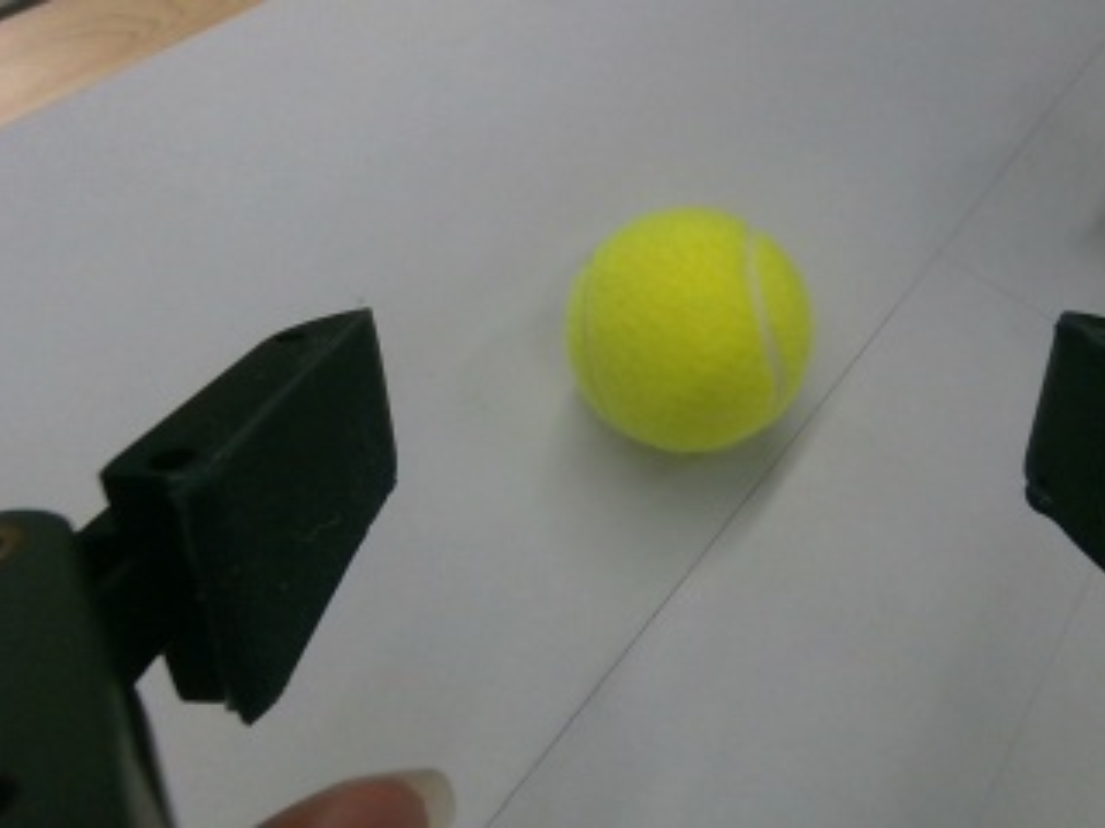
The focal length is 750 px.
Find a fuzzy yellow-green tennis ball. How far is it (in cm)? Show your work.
Position in the image: (692, 305)
Edges: (568, 329), (809, 329)
Span in the image = 809 − 568 = 241 px
Real span ≈ 6.2 cm
Depth = focal length × real span ÷ span in the image = 750 × 6.2 ÷ 241 = 19.3 cm
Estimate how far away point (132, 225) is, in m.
0.254
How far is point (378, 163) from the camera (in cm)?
27.9
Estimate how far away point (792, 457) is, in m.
0.229
